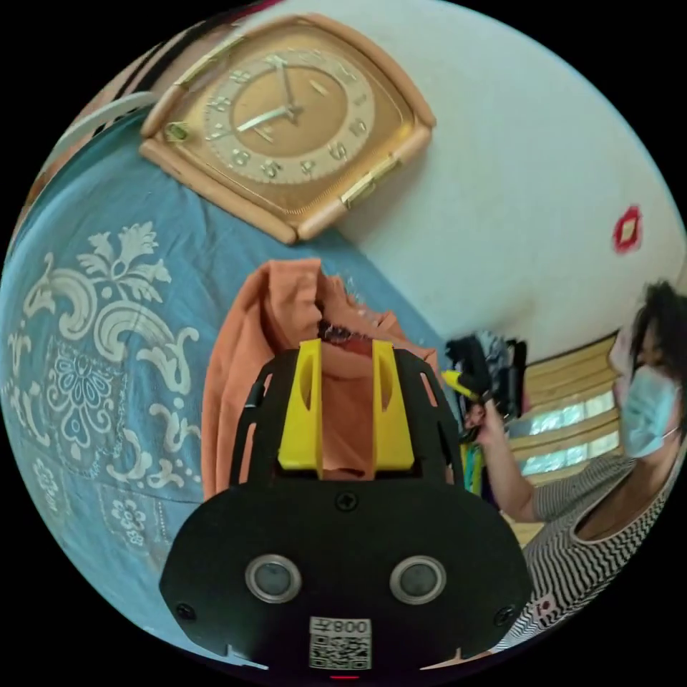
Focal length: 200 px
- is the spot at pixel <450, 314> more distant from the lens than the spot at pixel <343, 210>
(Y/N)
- Y
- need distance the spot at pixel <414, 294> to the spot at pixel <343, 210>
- 0.696 metres
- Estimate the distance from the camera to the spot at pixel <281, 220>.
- 0.423 metres
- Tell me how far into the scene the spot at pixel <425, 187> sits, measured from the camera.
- 0.491 metres
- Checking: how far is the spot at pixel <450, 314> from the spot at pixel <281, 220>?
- 1.073 metres
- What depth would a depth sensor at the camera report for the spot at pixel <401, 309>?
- 0.939 metres
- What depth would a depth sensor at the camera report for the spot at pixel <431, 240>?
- 0.692 metres
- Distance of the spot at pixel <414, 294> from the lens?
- 1.008 metres
